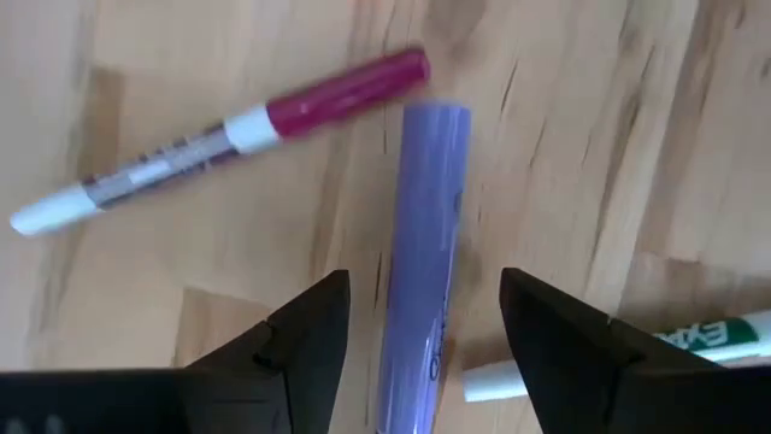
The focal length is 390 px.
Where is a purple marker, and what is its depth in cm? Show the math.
Pixel: (437, 122)
Edge pixels: (392, 266), (451, 272)
Apparent size = sqrt((451 - 392)**2 + (272 - 266)**2) = 59 px
Physical size ~ 1.6 cm
Depth = focal length * physical size / apparent size = 390 * 1.6 / 59 = 10.6 cm
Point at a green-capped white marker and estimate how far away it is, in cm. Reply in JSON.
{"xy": [729, 339], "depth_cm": 10.3}
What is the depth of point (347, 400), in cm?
12.3
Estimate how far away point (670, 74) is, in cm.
11.0
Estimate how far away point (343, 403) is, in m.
0.12
